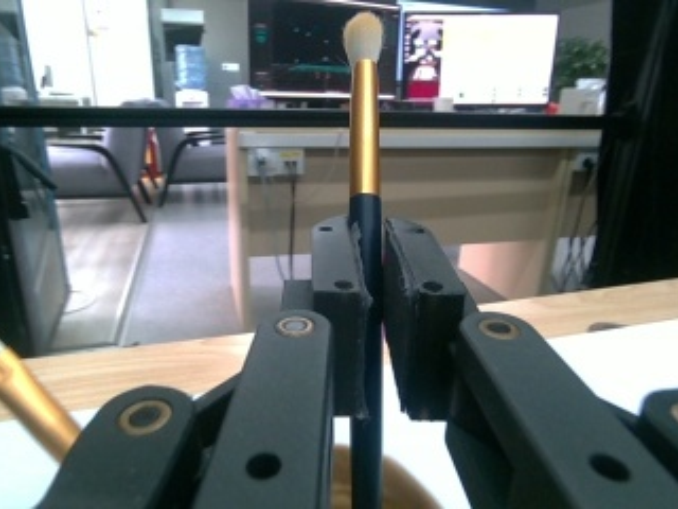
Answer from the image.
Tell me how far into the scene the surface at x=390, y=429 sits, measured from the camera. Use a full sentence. Measured from the camera, the surface at x=390, y=429 is 24.5 centimeters away.
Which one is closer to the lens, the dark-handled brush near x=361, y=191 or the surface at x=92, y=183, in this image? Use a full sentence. Comparing the dark-handled brush near x=361, y=191 with the surface at x=92, y=183, the nearer to the camera is the dark-handled brush near x=361, y=191.
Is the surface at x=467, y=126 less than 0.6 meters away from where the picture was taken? no
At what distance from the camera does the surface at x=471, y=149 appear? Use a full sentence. Measured from the camera, the surface at x=471, y=149 is 157.9 centimeters away.
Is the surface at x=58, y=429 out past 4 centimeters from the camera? yes
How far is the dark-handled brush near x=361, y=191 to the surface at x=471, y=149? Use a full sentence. The distance separating the dark-handled brush near x=361, y=191 and the surface at x=471, y=149 is roughly 156.5 centimeters.
